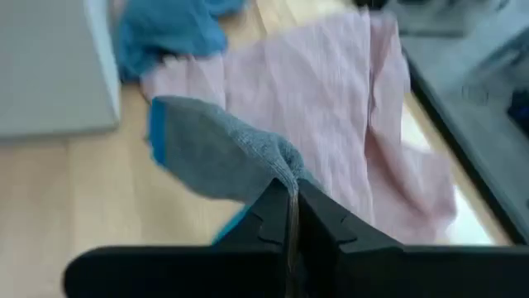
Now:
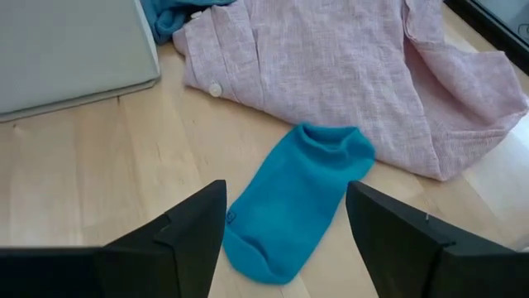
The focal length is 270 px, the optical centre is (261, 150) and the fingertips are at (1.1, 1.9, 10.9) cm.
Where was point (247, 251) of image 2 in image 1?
out of view
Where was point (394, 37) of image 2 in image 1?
[358, 128]
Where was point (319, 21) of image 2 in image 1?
[292, 100]
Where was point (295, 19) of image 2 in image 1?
[269, 93]
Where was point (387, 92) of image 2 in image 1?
[343, 181]
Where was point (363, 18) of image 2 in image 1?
[333, 104]
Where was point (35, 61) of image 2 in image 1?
out of view
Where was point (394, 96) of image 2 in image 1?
[349, 187]
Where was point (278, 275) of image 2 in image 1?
out of view
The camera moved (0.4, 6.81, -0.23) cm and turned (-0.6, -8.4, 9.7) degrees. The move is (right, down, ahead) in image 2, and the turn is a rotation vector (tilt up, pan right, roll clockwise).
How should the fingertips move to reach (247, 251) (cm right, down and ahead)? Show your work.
In image 1: out of view, so can't triangulate
Depth by eye: about 19.9 cm
Right of the camera = (x - centre x) * depth / focal length = (247 - 261) * 19.9 / 270 = -1.0 cm
Down from the camera = (y - centre y) * depth / focal length = (251 - 150) * 19.9 / 270 = 7.4 cm
From the fingertips = (right, down, depth) - fingertips = (-1.0, 7.4, 19.9) - (1.1, 1.9, 10.9) = (-2.1, 5.5, 9.0) cm
Would the fingertips close on that exact spot? no
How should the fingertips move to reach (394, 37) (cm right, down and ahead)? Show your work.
In image 1: (358, 128)
Lens distortion: small
Without the rotation = (358, 128) rotated by (0.6, 8.4, -9.7) degrees = (400, 103)
Shift in y = 103 - 37 = 66 px
Pixels from centre = 103 - 150 = -47 px
Depth = (focal length * move down - pixels from centre * move ahead) / shift = (270 * 6.81 - (-47) * (-0.23)) / 66 = (1838.7 - 10.81) / 66 = 1827.89 / 66 = 27.7 cm
Right of the camera: about 13.8 cm
Down from the camera: about -11.7 cm
From the fingertips = (right, down, depth) - fingertips = (13.8, -11.7, 27.7) - (1.1, 1.9, 10.9) = (12.7, -13.6, 16.8) cm
Would the fingertips close on that exact spot? no
